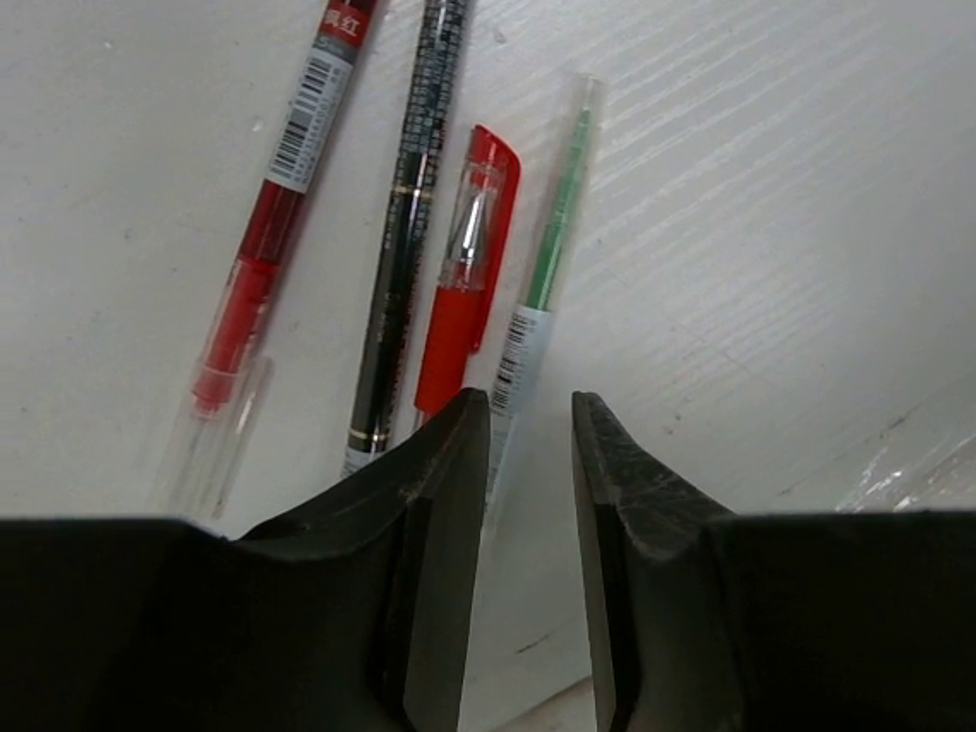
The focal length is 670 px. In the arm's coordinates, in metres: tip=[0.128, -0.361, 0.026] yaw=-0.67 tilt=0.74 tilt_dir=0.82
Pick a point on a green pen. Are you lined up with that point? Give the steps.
Green pen: pixel (532, 321)
Where the gripper would land, going straight down: (525, 390)
Offset right in the picture ≈ 0.001 m
Offset up in the picture ≈ 0.016 m
Picture right, in the arm's axes = (cos(yaw), sin(yaw)) = (cos(-0.67), sin(-0.67)) = (0.784, -0.621)
Picture up, in the arm's axes = (-sin(yaw), cos(yaw)) = (0.621, 0.784)
Move = offset right × picture right + offset up × picture up = 0.001 × (0.784, -0.621) + 0.016 × (0.621, 0.784) = (0.011, 0.012) m
New position = tip + move = (0.128, -0.361) + (0.011, 0.012) = (0.139, -0.349) m
Distance to move = √(0.011² + 0.012²) = 0.016 m
Lined up (within 0.02 m)? 0.016 < 0.02, so yes
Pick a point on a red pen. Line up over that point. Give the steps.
Red pen: pixel (477, 227)
Where the gripper would land, going straight down: (525, 390)
Offset right in the picture ≈ -0.010 m
Offset up in the picture ≈ 0.039 m
Picture right, in the arm's axes = (cos(yaw), sin(yaw)) = (cos(-0.67), sin(-0.67)) = (0.784, -0.621)
Picture up, in the arm's axes = (-sin(yaw), cos(yaw)) = (0.621, 0.784)
Move = offset right × picture right + offset up × picture up = -0.010 × (0.784, -0.621) + 0.039 × (0.621, 0.784) = (0.016, 0.037) m
New position = tip + move = (0.128, -0.361) + (0.016, 0.037) = (0.144, -0.324) m
Distance to move = √(0.016² + 0.037²) = 0.040 m
Lined up already (within 0.02 m)? 0.040 ≥ 0.02, so no
